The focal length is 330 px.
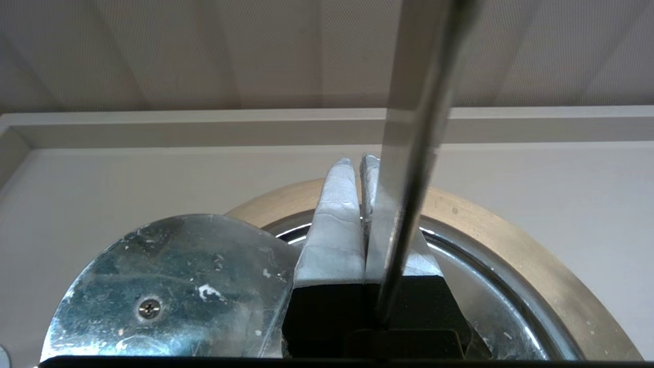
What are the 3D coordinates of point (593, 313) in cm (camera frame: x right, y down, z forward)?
(15.7, 7.4, 19.2)

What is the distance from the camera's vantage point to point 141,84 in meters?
0.28

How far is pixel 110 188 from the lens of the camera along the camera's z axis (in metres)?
0.27

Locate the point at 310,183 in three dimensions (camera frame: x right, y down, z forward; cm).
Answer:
(-1.3, -0.3, 25.7)

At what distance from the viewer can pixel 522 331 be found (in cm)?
18.8

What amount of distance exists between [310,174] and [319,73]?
83 millimetres

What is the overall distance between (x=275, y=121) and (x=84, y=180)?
6.57 inches

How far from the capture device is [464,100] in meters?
0.29

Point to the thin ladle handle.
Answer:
(414, 154)

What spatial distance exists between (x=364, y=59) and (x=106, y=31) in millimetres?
194

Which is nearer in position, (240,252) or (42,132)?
(240,252)

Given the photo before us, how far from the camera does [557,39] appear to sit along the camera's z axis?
0.25m

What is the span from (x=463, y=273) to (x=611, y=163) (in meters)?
0.17

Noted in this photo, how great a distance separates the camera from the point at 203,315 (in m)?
0.14

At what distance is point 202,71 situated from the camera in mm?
269

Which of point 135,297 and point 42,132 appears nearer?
point 135,297

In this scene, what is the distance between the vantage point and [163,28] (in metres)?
0.24
